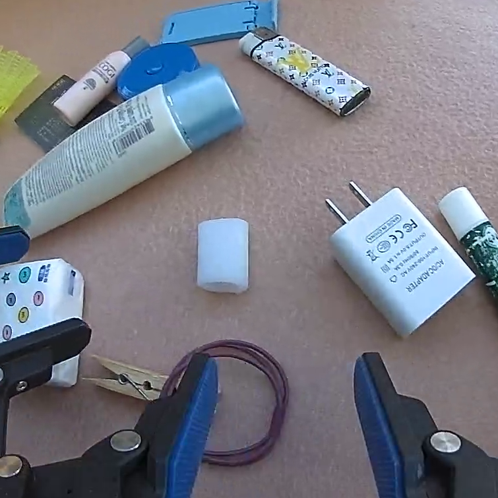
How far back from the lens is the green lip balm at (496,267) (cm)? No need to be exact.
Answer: 14
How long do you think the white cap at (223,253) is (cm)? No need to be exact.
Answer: 3
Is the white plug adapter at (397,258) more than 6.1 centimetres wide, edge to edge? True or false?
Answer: false
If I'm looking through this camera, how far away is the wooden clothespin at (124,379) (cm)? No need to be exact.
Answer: 16
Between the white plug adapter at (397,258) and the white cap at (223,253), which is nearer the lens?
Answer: white plug adapter
